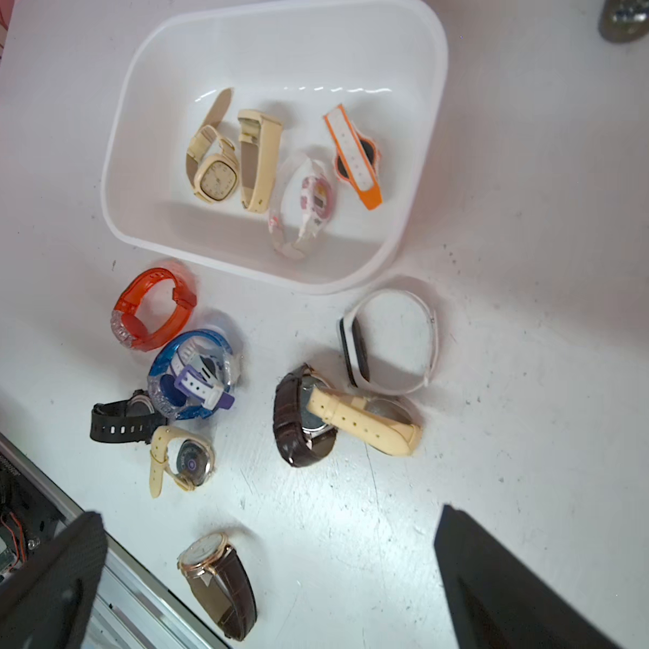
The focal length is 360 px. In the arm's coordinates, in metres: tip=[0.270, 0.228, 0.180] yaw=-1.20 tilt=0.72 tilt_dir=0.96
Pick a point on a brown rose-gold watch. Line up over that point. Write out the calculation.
Brown rose-gold watch: at (218, 583)
Spot straight below the gripper: (376, 442)
Gap right in the image ≈ -0.122 m
Gap up in the image ≈ -0.109 m
Image right, in the arm's axes = (cos(yaw), sin(yaw)) = (cos(-1.20), sin(-1.20)) = (0.362, -0.932)
Image up, in the arm's axes = (-sin(yaw), cos(yaw)) = (0.932, 0.362)
Move = gap right · image right + gap up · image up = -0.122 · (0.362, -0.932) + (-0.109) · (0.932, 0.362) = (-0.146, 0.074) m
New position = tip + move = (0.270, 0.228) + (-0.146, 0.074) = (0.124, 0.302) m
Distance to move = √((-0.146)² + 0.074²) = 0.164 m
Lined up before the move (within 0.02 m)? 0.164 ≥ 0.02, so no
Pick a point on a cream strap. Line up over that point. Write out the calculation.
Cream strap: at (335, 421)
Spot straight below the gripper: (376, 442)
Gap right in the image ≈ -0.024 m
Gap up in the image ≈ 0.010 m
Image right, in the arm's axes = (cos(yaw), sin(yaw)) = (cos(-1.20), sin(-1.20)) = (0.362, -0.932)
Image up, in the arm's axes = (-sin(yaw), cos(yaw)) = (0.932, 0.362)
Move = gap right · image right + gap up · image up = -0.024 · (0.362, -0.932) + 0.010 · (0.932, 0.362) = (0.001, 0.026) m
New position = tip + move = (0.270, 0.228) + (0.001, 0.026) = (0.271, 0.254) m
Distance to move = √(0.001² + 0.026²) = 0.026 m
Lined up before the move (within 0.02 m)? 0.026 ≥ 0.02, so no
